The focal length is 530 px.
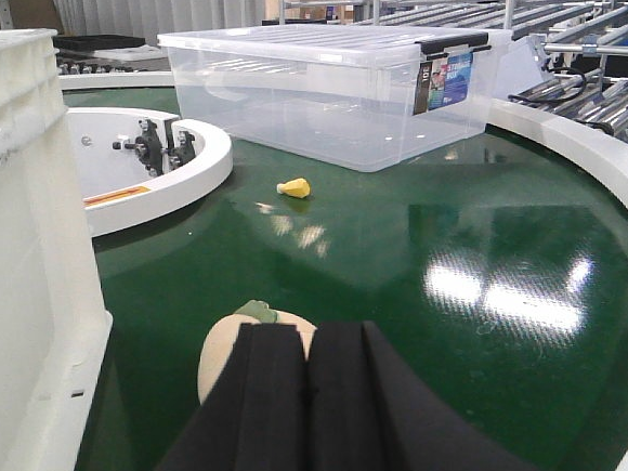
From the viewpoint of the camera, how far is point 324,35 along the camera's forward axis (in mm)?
1014

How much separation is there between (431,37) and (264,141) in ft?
1.046

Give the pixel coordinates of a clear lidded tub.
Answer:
(339, 96)

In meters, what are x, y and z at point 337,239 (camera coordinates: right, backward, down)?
(0.025, -0.577, 0.005)

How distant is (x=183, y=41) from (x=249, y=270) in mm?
630

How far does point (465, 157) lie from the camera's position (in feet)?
2.712

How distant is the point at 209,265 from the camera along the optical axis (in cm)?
52.5

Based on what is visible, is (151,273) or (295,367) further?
(151,273)

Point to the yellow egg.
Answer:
[221,355]

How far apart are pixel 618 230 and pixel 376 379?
1.902 feet

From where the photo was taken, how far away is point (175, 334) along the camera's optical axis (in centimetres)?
42.4

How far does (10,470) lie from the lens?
0.282m

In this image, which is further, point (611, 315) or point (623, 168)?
point (623, 168)

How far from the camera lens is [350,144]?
779 millimetres

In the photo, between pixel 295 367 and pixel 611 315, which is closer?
pixel 295 367

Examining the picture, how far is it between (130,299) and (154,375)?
0.367 feet

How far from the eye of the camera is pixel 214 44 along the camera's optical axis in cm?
91.3

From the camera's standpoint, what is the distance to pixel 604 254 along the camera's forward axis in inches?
20.91

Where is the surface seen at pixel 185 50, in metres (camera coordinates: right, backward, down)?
(-0.239, -0.985, -0.345)
